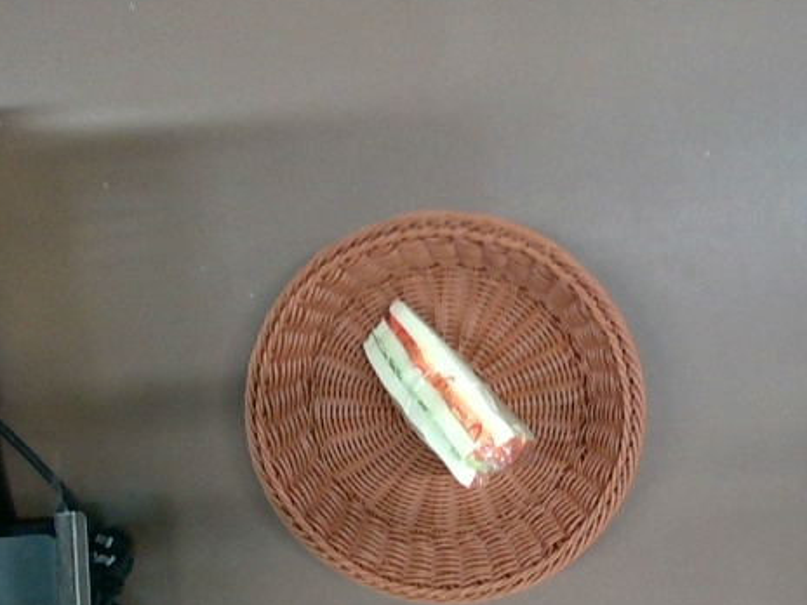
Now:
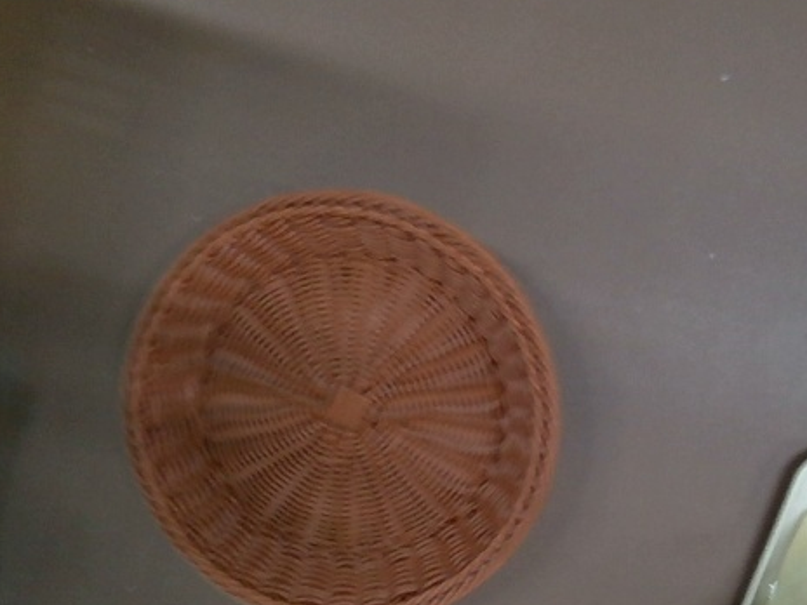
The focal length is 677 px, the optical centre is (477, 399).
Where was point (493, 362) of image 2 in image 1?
[554, 318]
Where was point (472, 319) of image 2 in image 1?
[523, 288]
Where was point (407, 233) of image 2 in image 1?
[447, 237]
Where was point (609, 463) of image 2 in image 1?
[683, 367]
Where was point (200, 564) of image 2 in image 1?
[376, 583]
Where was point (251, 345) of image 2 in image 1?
[341, 384]
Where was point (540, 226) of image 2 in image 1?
[549, 186]
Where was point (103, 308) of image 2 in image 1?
[201, 403]
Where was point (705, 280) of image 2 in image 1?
[709, 177]
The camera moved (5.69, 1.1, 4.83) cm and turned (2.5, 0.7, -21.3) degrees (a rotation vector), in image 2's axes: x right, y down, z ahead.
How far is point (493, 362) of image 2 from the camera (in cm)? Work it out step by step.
Same point in image 1: (554, 318)
Lens distortion: small
Corrected for the turn = (554, 318) rotated by (-2.5, -0.7, 21.3) degrees = (564, 379)
Disparity in x = 564 - 493 = 71 px
Pixels from centre = 564 - 477 = 87 px
Depth = (focal length × move right - pixels from centre × move ahead) / disparity = (677 × 5.69 - 87 × 4.83) / 71 = (3852.13 - 420.21) / 71 = 3431.92 / 71 = 48.3 cm
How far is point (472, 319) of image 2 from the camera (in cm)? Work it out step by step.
Same point in image 1: (523, 288)
Lens distortion: small
Corrected for the turn = (523, 288) rotated by (-2.5, -0.7, 21.3) degrees = (546, 340)
Disparity in x = 546 - 472 = 74 px
Pixels from centre = 546 - 477 = 69 px
Depth = (focal length × move right - pixels from centre × move ahead) / disparity = (677 × 5.69 - 69 × 4.83) / 74 = (3852.13 - 333.27) / 74 = 3518.86 / 74 = 47.6 cm
